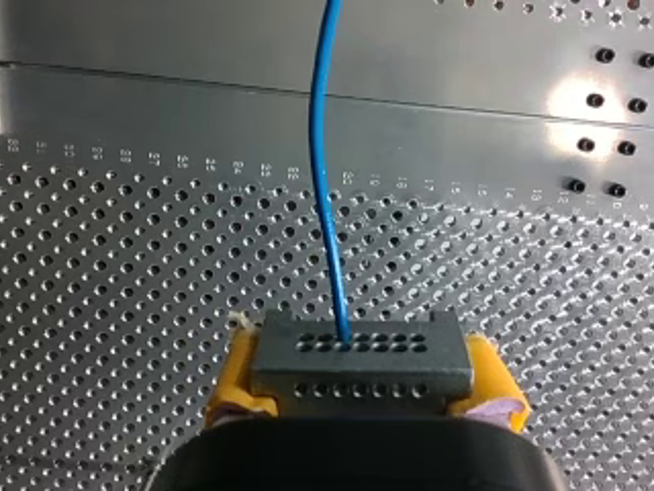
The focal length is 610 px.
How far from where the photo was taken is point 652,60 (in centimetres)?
41.5

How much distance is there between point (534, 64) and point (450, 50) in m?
0.06

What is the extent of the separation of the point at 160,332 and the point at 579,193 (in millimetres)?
336

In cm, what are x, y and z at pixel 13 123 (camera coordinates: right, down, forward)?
(-22.0, -8.5, 44.7)

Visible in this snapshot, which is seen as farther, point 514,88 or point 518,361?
point 518,361

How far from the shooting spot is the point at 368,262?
47.1 centimetres

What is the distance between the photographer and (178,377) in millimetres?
500

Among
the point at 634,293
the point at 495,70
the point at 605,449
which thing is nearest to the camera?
the point at 495,70

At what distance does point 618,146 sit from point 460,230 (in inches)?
4.93

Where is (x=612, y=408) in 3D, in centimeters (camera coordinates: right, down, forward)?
(23.5, 13.4, 49.6)

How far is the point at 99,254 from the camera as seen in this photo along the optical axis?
473 millimetres

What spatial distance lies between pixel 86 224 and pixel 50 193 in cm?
3.3

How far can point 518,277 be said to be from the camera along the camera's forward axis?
46.8cm

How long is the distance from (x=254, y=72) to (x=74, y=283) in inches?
8.35

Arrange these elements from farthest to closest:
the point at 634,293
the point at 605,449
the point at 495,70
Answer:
the point at 605,449
the point at 634,293
the point at 495,70

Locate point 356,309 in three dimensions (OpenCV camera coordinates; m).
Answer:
(0.023, 0.050, 0.479)

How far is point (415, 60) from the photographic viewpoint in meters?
0.42

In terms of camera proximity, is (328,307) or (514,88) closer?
(514,88)

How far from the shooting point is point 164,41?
0.43 meters

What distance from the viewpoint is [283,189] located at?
45.4cm

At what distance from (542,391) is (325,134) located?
0.890 feet

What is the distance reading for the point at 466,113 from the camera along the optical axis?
0.43 m
